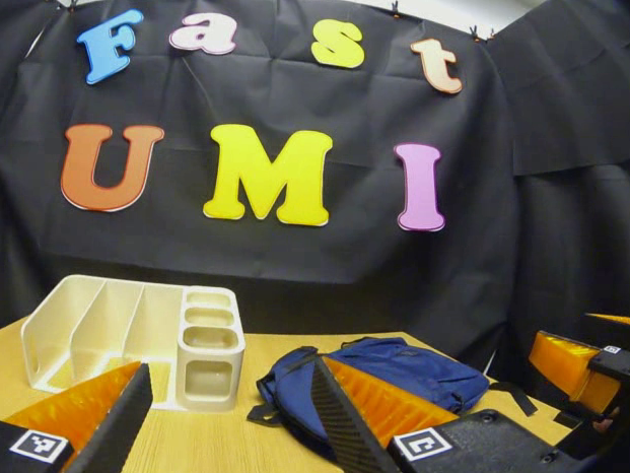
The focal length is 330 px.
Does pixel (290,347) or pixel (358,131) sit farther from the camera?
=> pixel (358,131)
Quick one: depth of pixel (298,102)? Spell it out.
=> thirty-four inches
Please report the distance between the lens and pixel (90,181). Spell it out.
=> twenty-eight inches
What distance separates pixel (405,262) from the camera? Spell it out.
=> thirty-six inches
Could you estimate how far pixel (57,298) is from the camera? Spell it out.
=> seventeen inches
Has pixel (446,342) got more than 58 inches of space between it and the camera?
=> no
